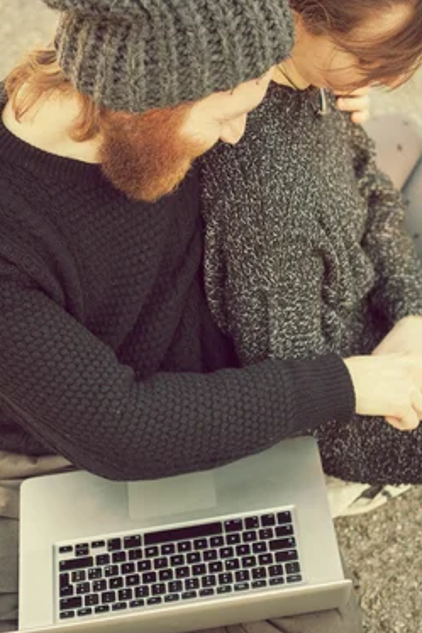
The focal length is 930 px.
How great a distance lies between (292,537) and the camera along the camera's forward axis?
142 centimetres

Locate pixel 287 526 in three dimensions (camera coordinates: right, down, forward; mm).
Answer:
(116, 320, 1429)

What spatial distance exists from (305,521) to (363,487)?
1.05 ft

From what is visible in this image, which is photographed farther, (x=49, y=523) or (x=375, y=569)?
(x=375, y=569)

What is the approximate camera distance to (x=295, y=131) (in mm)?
1445

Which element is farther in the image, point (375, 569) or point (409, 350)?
point (375, 569)

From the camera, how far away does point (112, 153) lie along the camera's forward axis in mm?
1152

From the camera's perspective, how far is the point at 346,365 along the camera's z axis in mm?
1409

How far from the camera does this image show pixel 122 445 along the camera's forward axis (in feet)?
4.25

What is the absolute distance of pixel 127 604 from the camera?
1.41 metres

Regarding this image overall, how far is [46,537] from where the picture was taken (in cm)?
147

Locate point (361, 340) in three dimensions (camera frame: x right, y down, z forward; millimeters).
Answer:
(269, 42, 1664)

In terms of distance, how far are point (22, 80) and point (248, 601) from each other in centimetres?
78

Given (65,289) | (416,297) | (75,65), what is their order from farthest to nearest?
(416,297) > (65,289) > (75,65)

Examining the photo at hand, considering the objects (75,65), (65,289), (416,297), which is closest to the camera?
(75,65)

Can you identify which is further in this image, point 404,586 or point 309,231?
point 404,586

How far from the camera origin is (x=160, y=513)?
146cm

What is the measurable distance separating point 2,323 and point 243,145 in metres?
0.46

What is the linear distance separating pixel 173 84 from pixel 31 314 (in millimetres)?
377

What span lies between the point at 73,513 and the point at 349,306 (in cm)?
57

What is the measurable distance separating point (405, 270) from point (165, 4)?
2.65 ft

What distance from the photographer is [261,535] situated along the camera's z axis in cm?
143

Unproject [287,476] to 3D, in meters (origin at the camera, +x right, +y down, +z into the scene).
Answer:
(0.12, 0.25, 1.47)
